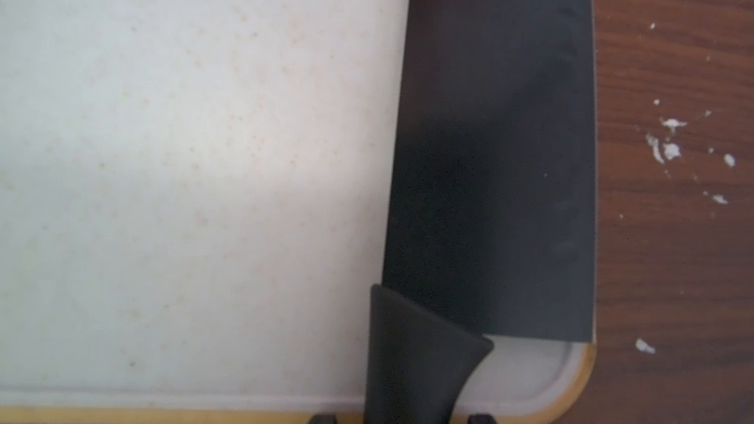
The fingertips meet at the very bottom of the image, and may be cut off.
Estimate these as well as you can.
### Follow the gripper's pointing line: does it get within 4.1 centimetres of the cutting board at pixel (129, 163)? Reply YES or NO.
NO

### Estimate how far from the lens the cutting board at pixel (129, 163) is.
Roughly 10.3 centimetres

